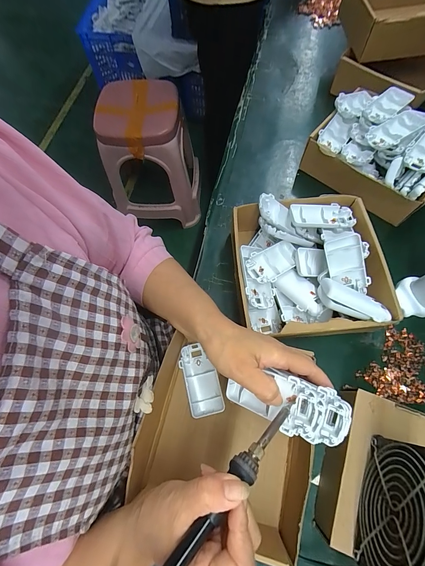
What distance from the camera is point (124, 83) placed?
3.414 feet

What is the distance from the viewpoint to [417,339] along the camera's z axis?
0.40 m

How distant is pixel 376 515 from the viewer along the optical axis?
25.5 cm

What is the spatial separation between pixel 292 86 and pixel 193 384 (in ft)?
2.15

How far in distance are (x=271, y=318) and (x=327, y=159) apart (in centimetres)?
28.7

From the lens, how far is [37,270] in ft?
0.68

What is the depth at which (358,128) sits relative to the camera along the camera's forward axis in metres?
0.46

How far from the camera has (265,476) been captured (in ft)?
1.08

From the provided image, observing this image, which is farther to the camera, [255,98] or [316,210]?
[255,98]

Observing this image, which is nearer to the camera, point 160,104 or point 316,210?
point 316,210

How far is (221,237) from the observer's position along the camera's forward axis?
474mm

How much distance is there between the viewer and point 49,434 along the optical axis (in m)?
0.22

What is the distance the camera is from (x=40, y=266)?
0.21 meters

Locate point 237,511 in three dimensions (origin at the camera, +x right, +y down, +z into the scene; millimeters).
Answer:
(18, 168, 196)

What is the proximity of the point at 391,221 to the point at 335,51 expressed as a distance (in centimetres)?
48.6

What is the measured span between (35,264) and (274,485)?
0.36 metres

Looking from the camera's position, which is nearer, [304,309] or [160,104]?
[304,309]

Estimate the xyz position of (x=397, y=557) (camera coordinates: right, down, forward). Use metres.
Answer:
(0.151, 0.225, 0.218)

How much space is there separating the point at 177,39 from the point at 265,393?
5.331 ft

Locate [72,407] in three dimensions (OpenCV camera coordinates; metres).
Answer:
(-0.124, 0.111, 0.236)

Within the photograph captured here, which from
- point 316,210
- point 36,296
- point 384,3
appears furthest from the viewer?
point 384,3

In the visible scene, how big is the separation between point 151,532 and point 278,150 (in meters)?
0.60

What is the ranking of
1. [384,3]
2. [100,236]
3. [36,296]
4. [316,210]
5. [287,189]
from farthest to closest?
1. [384,3]
2. [287,189]
3. [316,210]
4. [100,236]
5. [36,296]
